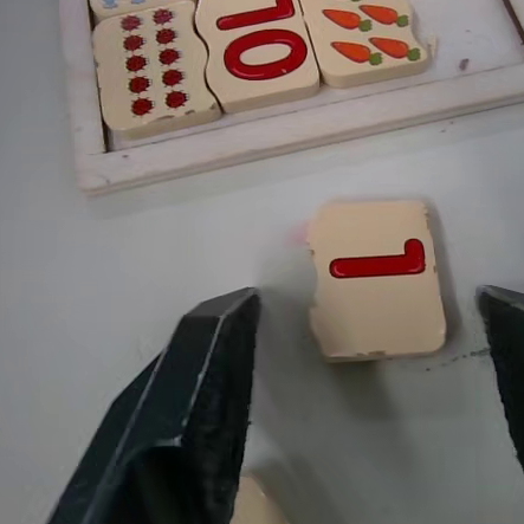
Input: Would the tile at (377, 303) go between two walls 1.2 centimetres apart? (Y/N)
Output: N.
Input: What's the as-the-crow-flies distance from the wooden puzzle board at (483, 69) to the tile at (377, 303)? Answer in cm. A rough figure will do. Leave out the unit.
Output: 7
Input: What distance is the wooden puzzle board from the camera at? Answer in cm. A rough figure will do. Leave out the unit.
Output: 12
